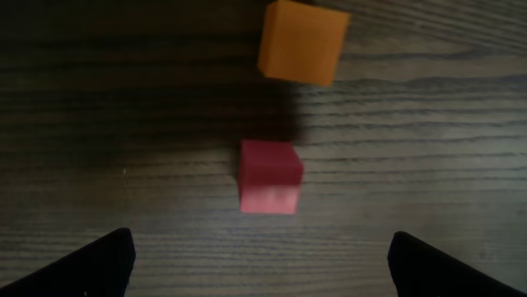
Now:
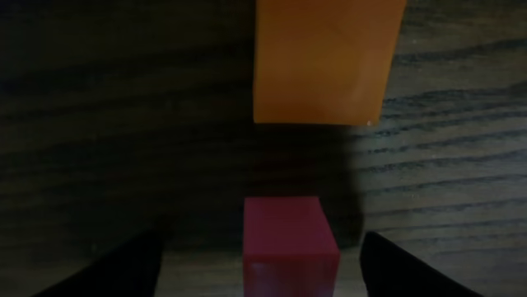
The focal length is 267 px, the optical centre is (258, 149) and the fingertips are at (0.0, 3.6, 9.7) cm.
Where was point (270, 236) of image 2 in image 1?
[261, 156]
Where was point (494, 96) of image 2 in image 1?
[399, 86]
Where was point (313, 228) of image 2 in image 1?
[287, 155]
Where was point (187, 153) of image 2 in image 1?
[207, 102]
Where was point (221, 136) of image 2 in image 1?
[231, 92]
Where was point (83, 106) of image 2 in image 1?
[142, 62]
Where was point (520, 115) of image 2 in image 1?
[413, 99]
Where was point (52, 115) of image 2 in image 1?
[119, 66]
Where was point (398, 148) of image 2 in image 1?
[344, 113]
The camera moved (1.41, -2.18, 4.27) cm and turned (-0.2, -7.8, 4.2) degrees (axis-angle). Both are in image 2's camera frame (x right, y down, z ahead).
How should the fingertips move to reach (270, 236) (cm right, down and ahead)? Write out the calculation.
In image 1: (261, 156)
Lens distortion: small
With the camera's turn undone = (261, 156) rotated by (0.2, 7.8, -4.2) degrees = (298, 154)
Shift in y = 154 - 236 = -82 px
Pixels from centre = 154 - 149 = 5 px
Depth = (focal length * move down - pixels from centre * move ahead) / shift = (267 * (-2.18) - 5 * 4.27) / (-82) = (-582.06 - 21.35) / (-82) = -603.41 / (-82) = 7.4 cm
Right of the camera = (x - centre x) * depth / focal length = (270 - 258) * 7.4 / 267 = 0.3 cm
Down from the camera = (y - centre y) * depth / focal length = (236 - 149) * 7.4 / 267 = 2.4 cm
Offset = (right, down, depth) - fingertips = (0.3, 2.4, 7.4) - (0.0, 3.6, 9.7) = (0.3, -1.2, -2.3) cm
Between the fingers? no
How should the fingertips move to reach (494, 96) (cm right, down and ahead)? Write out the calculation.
In image 1: (399, 86)
Lens distortion: small
With the camera's turn undone = (399, 86) rotated by (0.2, 7.8, -4.2) degrees = (444, 67)
Shift in x = 444 - 494 = -50 px
Pixels from centre = 444 - 258 = 186 px
Depth = (focal length * move right - pixels from centre * move ahead) / shift = (267 * 1.41 - 186 * 4.27) / (-50) = (376.47 - 794.22) / (-50) = -417.75 / (-50) = 8.4 cm
Right of the camera = (x - centre x) * depth / focal length = (494 - 258) * 8.4 / 267 = 7.4 cm
Down from the camera = (y - centre y) * depth / focal length = (96 - 149) * 8.4 / 267 = -1.7 cm
Offset = (right, down, depth) - fingertips = (7.4, -1.7, 8.4) - (0.0, 3.6, 9.7) = (7.4, -5.3, -1.3) cm
Between the fingers? no
